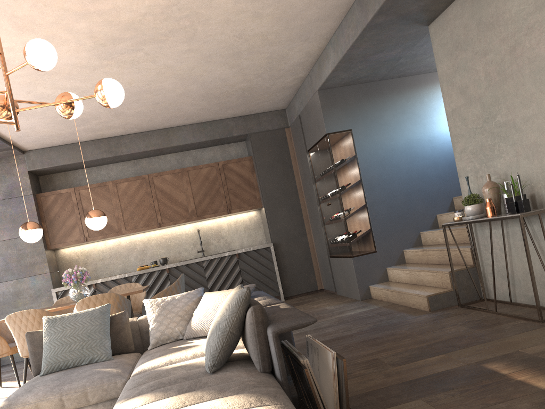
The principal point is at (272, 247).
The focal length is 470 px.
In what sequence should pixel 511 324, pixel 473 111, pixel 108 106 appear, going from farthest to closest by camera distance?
pixel 473 111 > pixel 511 324 > pixel 108 106

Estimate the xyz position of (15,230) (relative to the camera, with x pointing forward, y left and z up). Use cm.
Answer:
(698, 382, 25)

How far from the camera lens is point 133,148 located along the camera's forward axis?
7281 mm

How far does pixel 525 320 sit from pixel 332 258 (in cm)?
346

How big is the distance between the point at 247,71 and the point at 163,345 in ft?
11.8

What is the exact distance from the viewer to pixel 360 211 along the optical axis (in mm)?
6081

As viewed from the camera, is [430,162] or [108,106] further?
[430,162]

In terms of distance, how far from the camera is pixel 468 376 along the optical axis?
272cm

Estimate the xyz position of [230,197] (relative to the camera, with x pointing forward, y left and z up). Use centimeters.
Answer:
(766, 68, 81)

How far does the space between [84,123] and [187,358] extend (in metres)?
4.45

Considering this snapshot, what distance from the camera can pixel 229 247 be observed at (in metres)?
7.99

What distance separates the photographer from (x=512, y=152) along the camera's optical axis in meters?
3.87

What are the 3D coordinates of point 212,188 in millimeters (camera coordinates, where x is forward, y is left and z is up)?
(7616, 979, 953)

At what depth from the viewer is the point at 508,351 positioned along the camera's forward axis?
9.86 ft

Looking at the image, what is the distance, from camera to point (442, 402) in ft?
8.03

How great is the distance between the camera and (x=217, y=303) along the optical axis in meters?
3.61

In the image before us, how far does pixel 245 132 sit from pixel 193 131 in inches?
32.0

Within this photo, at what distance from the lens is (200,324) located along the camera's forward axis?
11.7ft

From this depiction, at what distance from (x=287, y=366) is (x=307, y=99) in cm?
450

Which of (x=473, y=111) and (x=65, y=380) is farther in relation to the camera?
(x=473, y=111)

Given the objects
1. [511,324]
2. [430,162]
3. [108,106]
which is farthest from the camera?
[430,162]

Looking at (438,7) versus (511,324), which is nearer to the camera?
(511,324)

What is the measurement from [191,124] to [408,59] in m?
3.45
